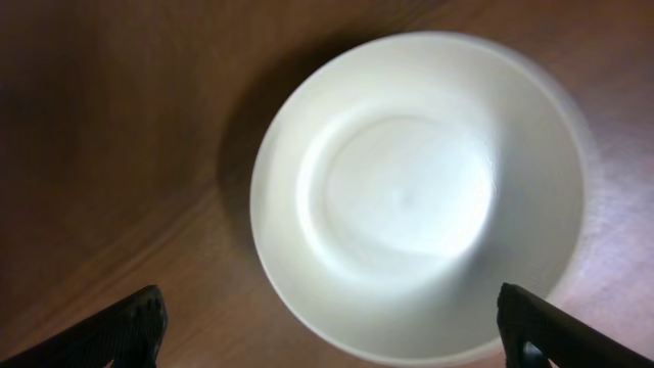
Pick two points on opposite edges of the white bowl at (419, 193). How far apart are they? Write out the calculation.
Physical span: about 21.9 cm
Opposite edges: (250, 199), (585, 199)
Span in the image = 585 - 250 = 335 px
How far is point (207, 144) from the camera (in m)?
0.257
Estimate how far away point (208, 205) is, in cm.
26.3
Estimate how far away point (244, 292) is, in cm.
26.9
